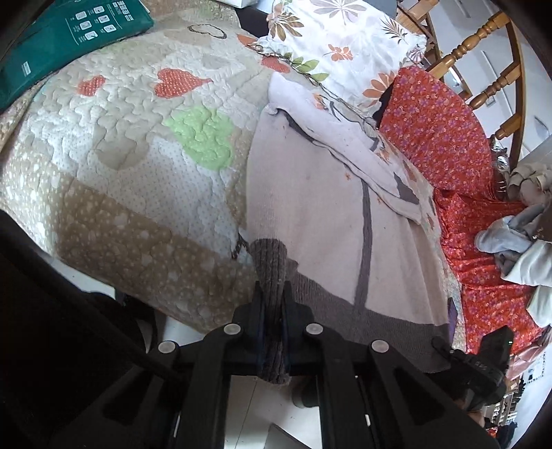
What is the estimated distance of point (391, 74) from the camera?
1.401 ft

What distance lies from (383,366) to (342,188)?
11.00 inches

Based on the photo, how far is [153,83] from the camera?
0.193 m

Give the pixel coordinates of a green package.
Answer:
(69, 38)

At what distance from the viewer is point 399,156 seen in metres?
0.605

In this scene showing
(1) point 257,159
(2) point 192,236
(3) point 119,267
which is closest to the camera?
(3) point 119,267

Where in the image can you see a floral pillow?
[345, 45]

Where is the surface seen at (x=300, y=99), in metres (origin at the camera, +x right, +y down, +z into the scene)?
(0.053, -0.253, 0.351)

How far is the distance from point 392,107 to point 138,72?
2.454ft

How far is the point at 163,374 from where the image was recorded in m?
0.049

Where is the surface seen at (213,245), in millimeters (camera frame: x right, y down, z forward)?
(-48, 11, 164)

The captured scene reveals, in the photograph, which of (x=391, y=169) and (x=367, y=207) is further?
(x=391, y=169)

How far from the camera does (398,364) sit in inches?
2.11

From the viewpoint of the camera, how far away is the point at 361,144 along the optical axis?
0.397 m

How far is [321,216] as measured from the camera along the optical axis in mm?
248

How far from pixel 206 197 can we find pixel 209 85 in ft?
0.636

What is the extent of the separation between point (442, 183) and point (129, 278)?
3.518 feet

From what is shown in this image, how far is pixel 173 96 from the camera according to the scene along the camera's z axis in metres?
0.201

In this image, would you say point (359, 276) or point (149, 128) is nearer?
point (149, 128)

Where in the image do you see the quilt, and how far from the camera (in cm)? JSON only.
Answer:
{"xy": [138, 145], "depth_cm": 15.8}

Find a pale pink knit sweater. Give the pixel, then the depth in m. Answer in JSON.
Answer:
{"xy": [321, 221], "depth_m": 0.243}
